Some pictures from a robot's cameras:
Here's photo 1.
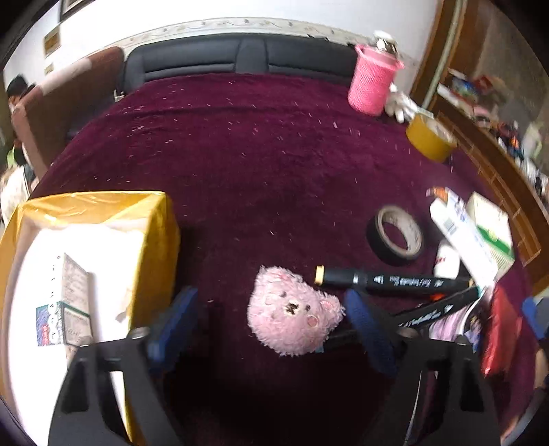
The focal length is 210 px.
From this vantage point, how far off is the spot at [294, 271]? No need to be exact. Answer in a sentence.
The camera is 6 in from the spot at [294, 271].
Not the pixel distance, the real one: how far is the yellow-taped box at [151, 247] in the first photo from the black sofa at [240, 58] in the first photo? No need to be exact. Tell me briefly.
Best guess: 51 in.
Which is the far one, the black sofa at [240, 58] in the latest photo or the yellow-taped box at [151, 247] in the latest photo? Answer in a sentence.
The black sofa lies farther out.
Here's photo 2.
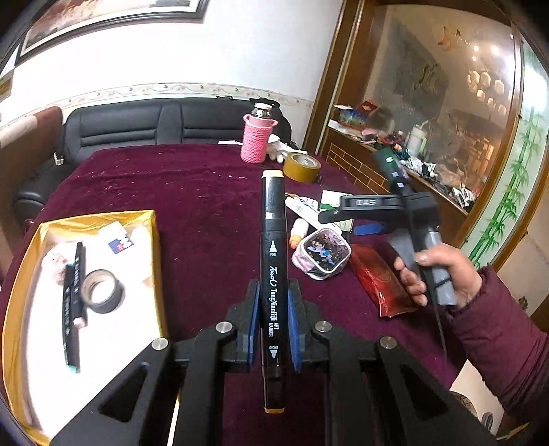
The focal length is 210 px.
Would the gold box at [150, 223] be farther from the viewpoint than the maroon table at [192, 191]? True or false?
False
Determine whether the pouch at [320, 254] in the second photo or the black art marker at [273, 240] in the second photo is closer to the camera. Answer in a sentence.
The closer one is the black art marker.
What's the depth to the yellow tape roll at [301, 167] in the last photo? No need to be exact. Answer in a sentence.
Its depth is about 22 in.
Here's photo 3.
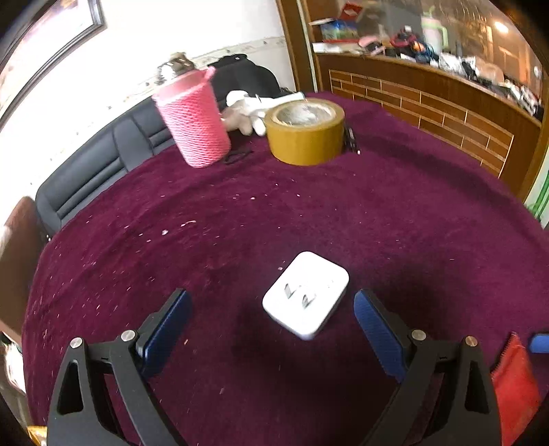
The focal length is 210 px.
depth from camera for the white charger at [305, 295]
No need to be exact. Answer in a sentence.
It's 5 in away.
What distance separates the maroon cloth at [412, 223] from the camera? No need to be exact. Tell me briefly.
Approximately 6 in.
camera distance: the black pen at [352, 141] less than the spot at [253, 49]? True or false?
True
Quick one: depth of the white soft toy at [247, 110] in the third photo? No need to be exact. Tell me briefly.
Looks like 12 in.
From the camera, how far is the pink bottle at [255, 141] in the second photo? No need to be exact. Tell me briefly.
Roughly 23 in.
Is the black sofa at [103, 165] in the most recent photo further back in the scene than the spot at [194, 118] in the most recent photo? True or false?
True
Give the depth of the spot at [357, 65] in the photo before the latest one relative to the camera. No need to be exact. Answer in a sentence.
The spot at [357, 65] in the photo before the latest one sits about 45 in away.
